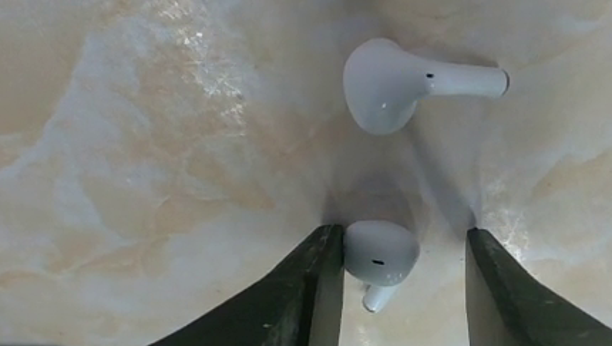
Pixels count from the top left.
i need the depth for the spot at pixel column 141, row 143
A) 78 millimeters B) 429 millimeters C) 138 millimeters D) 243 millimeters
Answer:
C) 138 millimeters
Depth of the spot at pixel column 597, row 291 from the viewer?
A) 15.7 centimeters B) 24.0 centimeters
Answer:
A) 15.7 centimeters
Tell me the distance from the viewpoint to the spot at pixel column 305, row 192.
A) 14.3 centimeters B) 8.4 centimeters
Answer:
A) 14.3 centimeters
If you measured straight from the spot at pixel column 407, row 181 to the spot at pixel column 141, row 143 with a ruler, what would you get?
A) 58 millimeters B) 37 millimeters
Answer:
A) 58 millimeters
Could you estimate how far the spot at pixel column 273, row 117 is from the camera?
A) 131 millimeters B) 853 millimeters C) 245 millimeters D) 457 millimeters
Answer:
A) 131 millimeters
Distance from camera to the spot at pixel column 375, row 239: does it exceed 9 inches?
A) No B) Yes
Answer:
A) No
